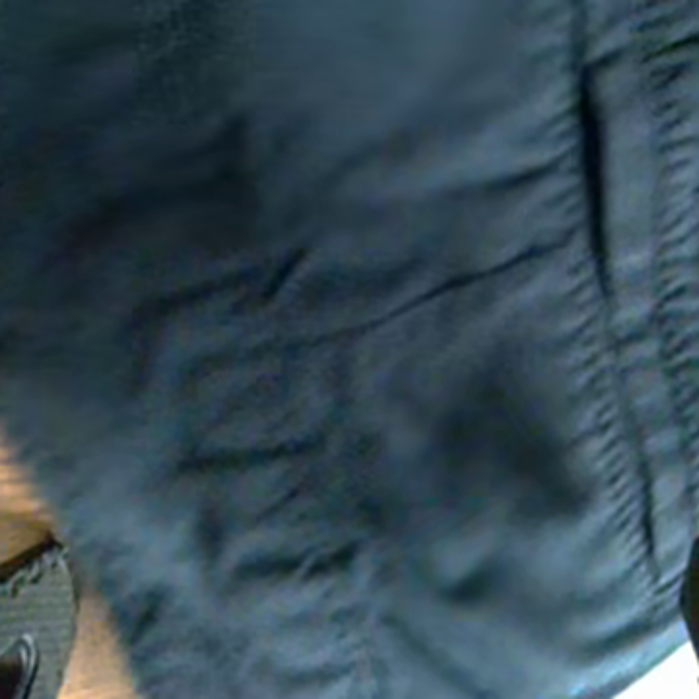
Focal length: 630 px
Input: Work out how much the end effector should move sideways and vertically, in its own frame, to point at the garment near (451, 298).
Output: right 1.4 centimeters and up 2.8 centimeters
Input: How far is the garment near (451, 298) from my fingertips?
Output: approximately 5.2 centimeters
